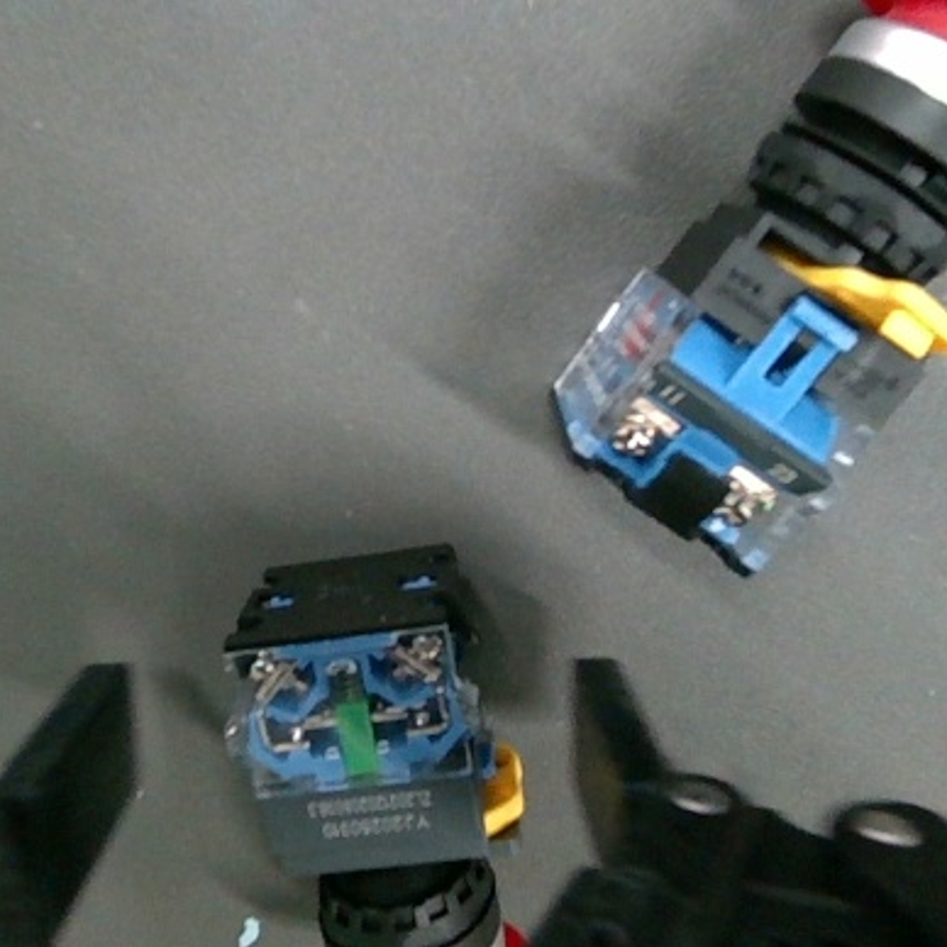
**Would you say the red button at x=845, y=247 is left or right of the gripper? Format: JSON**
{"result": "right"}

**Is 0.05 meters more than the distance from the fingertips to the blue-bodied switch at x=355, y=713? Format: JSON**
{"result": true}

